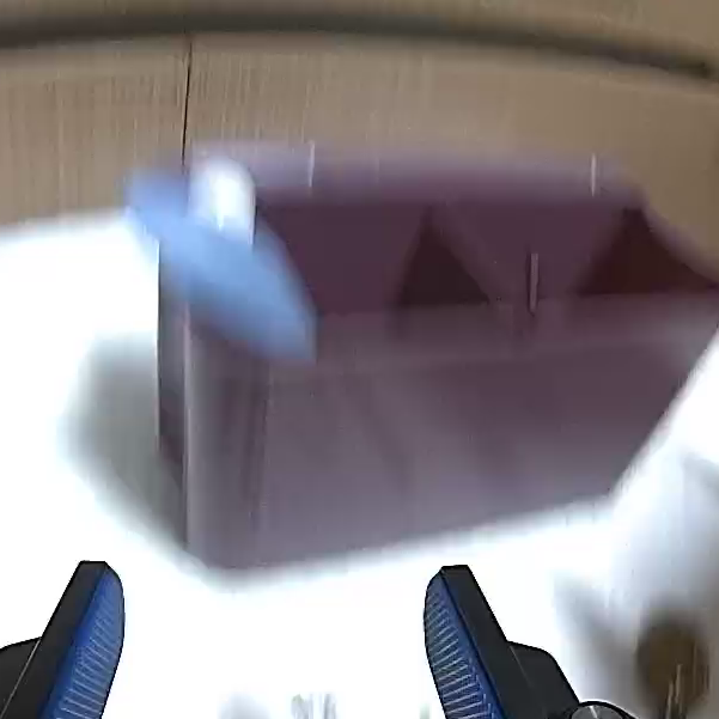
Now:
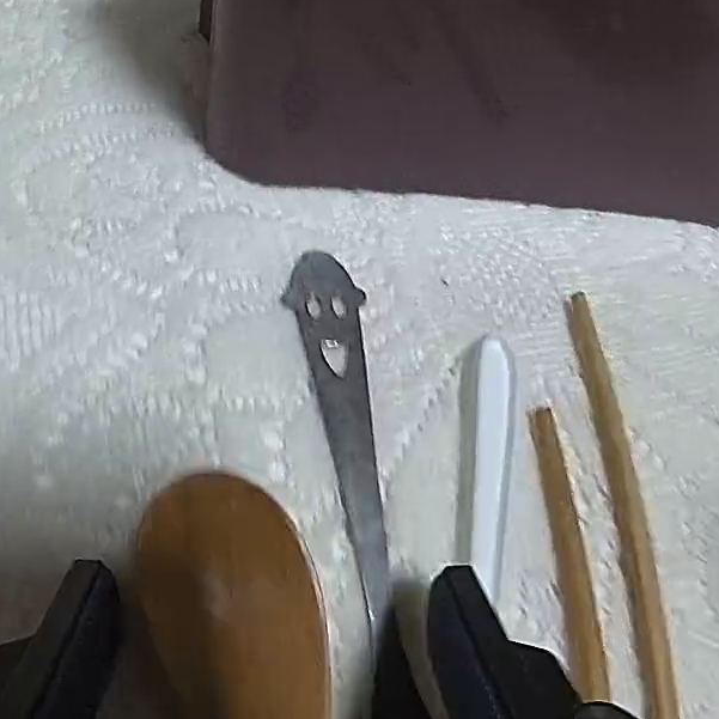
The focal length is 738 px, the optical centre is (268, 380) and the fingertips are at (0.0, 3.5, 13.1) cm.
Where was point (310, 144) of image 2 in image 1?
[268, 535]
